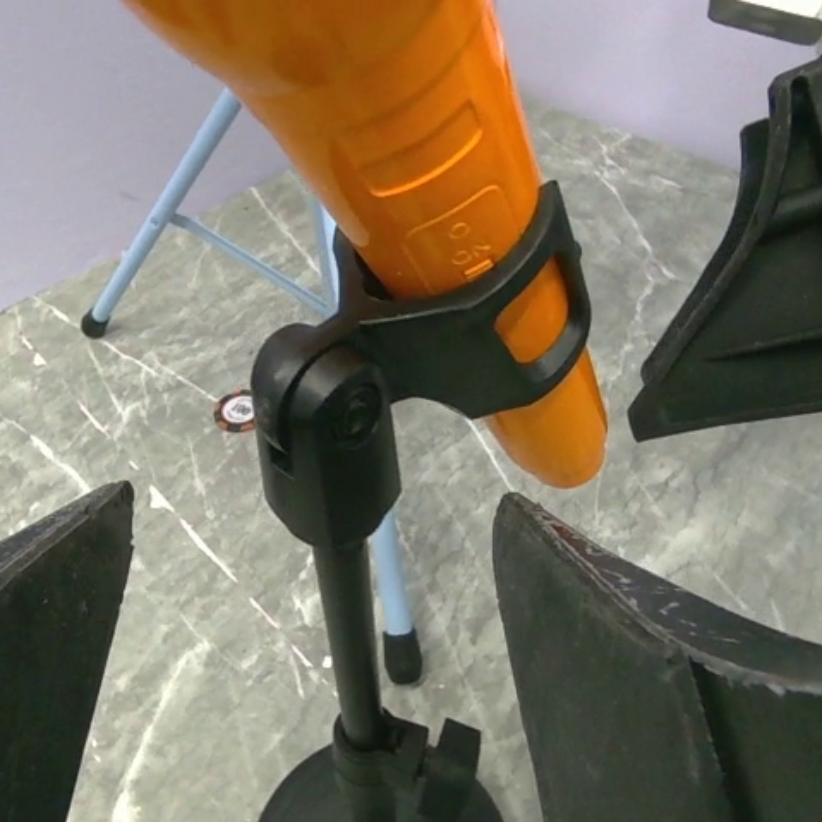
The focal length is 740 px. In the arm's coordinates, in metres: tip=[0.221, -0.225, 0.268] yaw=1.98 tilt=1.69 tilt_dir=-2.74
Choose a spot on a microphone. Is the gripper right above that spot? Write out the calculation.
Microphone: pixel (405, 138)
Spot straight below the gripper: (310, 503)
Offset right in the picture ≈ 0.022 m
Offset up in the picture ≈ 0.000 m
Picture right, in the arm's axes = (cos(yaw), sin(yaw)) = (cos(1.98), sin(1.98)) = (-0.398, 0.917)
Picture up, in the arm's axes = (-sin(yaw), cos(yaw)) = (-0.917, -0.398)
Move = offset right × picture right + offset up × picture up = 0.022 × (-0.398, 0.917) + 0.000 × (-0.917, -0.398) = (-0.009, 0.020) m
New position = tip + move = (0.221, -0.225) + (-0.009, 0.020) = (0.212, -0.205) m
Distance to move = √((-0.009)² + 0.020²) = 0.022 m
Lined up (within 0.02 m)? 0.022 ≥ 0.02, so no
